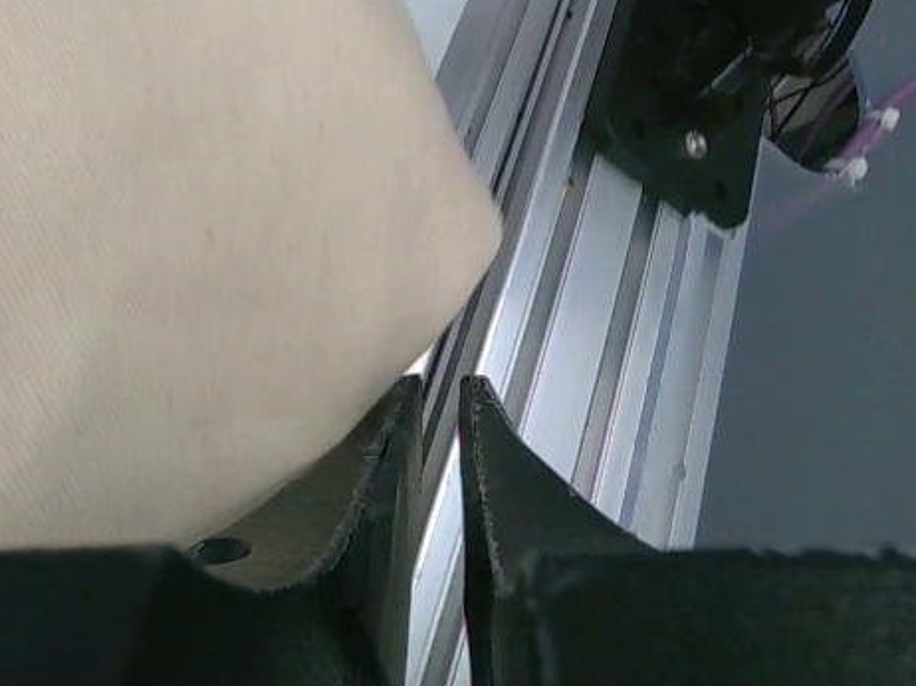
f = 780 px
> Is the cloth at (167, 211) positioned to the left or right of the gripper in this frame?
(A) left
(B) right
(A)
